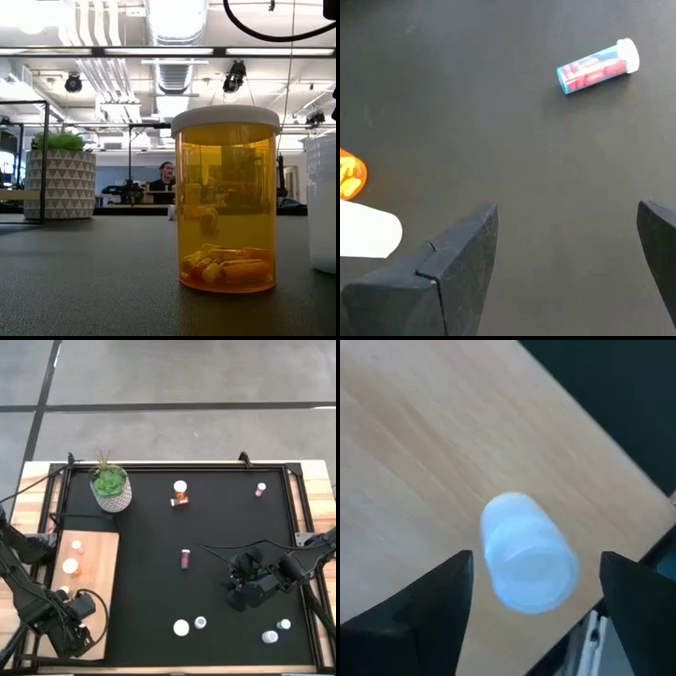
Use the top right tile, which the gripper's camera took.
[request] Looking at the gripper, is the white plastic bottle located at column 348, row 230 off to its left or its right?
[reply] Left.
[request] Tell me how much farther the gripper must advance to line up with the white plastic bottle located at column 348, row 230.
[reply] It's 6.0 cm.
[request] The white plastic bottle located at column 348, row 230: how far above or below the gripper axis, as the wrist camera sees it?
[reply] Shift 4.3 cm down to line up.
